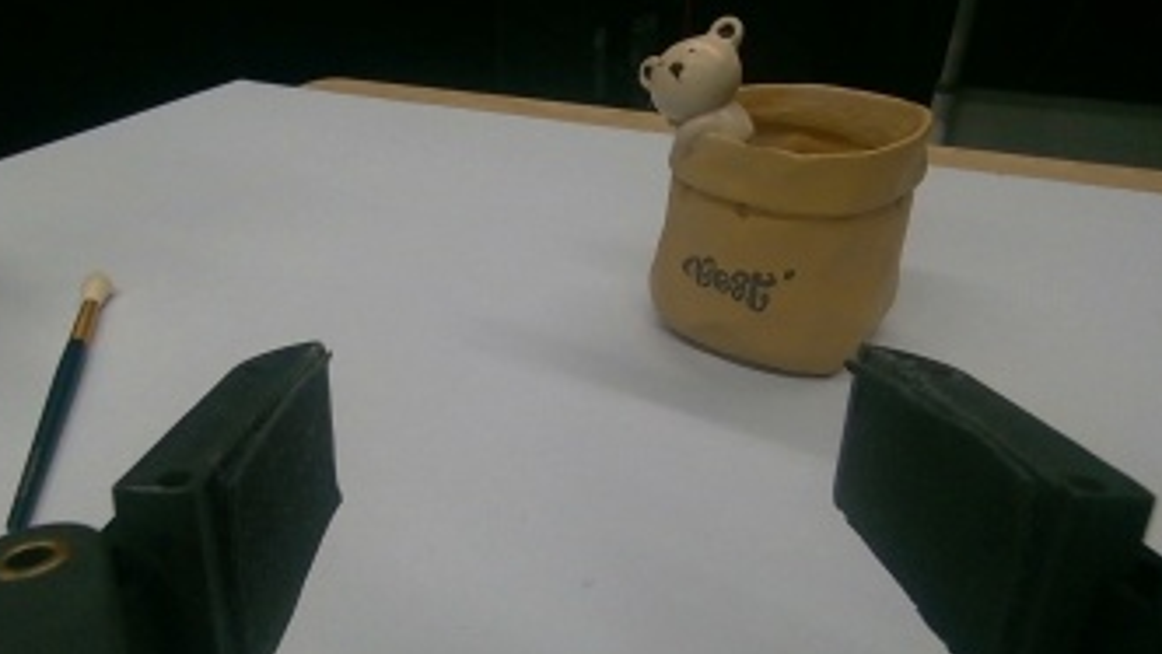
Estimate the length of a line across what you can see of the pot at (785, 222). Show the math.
Real size ≈ 10.0 cm
Edges: (723, 355), (792, 84)
Size in the image = √((792 − 723)² + (355 − 84)²) = 280 px
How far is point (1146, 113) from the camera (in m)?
1.335
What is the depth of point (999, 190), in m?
0.369
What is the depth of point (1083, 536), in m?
0.063
